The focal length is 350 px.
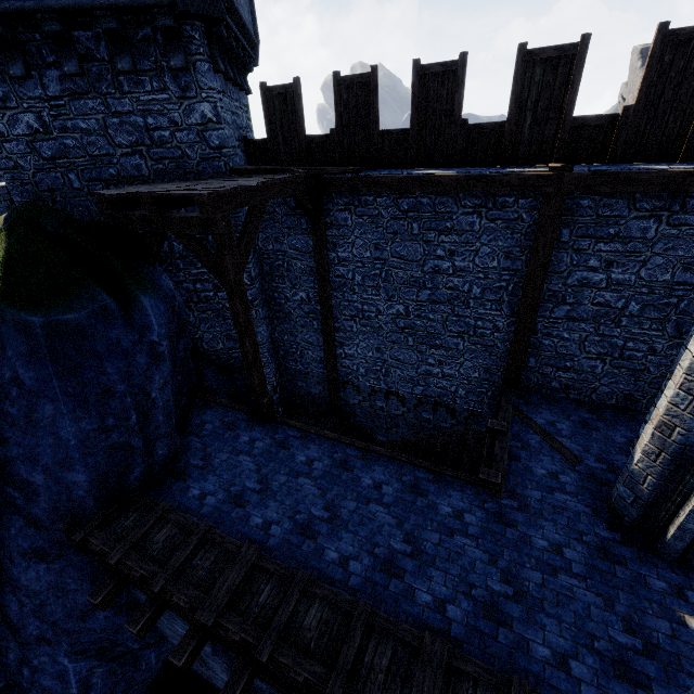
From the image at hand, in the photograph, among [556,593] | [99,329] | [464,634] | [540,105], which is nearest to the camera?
[464,634]

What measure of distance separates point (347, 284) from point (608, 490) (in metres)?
7.16

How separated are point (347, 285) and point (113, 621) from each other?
354 inches

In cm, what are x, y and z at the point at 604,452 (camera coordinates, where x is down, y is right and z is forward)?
(213, 520, 700)

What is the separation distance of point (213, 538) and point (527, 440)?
6412 mm

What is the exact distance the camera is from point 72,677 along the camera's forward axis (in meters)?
7.22

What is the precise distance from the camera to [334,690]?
163 inches

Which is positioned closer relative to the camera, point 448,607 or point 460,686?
point 460,686

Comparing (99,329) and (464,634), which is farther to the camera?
(99,329)

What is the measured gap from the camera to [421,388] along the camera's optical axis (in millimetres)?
10180

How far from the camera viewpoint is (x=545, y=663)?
4312 mm

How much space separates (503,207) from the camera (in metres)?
7.05

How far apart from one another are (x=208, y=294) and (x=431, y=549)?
7855 millimetres

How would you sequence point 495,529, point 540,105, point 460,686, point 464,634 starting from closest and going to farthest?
point 460,686 → point 464,634 → point 495,529 → point 540,105

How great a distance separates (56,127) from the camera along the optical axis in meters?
7.23

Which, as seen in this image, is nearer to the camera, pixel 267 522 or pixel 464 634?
pixel 464 634

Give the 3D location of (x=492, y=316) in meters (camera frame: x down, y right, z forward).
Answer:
(-0.73, 3.46, 8.23)

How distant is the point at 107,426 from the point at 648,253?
10.5m

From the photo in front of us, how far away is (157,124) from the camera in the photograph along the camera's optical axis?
735cm

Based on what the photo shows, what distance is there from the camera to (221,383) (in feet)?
33.7

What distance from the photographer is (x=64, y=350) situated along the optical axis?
6.01 meters

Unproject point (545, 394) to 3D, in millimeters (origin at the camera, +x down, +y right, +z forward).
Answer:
(1172, 4946, 8625)

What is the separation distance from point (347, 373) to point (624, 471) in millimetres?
7191
